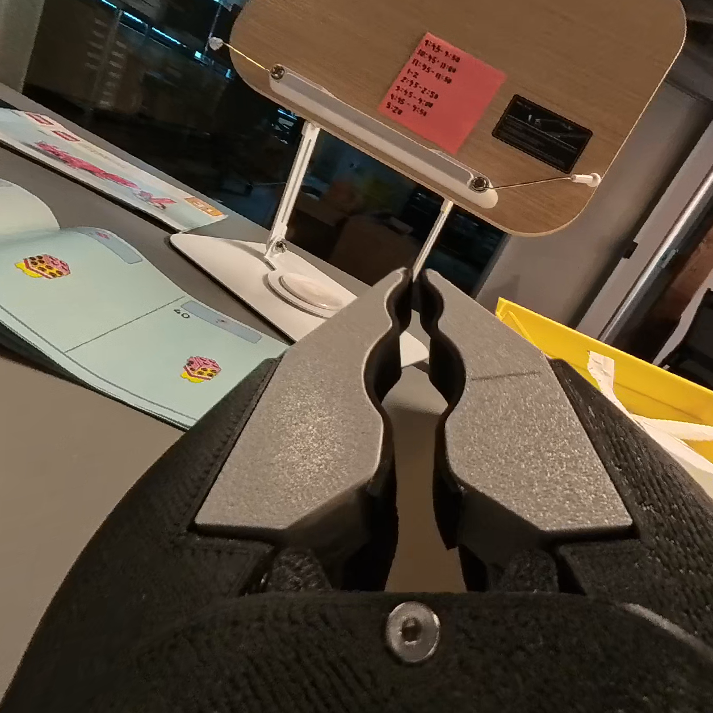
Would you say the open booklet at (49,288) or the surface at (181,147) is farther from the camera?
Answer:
The surface at (181,147)
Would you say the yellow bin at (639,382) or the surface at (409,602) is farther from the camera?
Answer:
The yellow bin at (639,382)
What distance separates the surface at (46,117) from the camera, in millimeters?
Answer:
About 544 millimeters
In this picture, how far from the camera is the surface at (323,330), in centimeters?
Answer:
About 10.7 centimeters
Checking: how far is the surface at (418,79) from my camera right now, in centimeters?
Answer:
About 35.5 centimeters
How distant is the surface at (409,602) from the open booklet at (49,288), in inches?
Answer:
About 10.4 inches
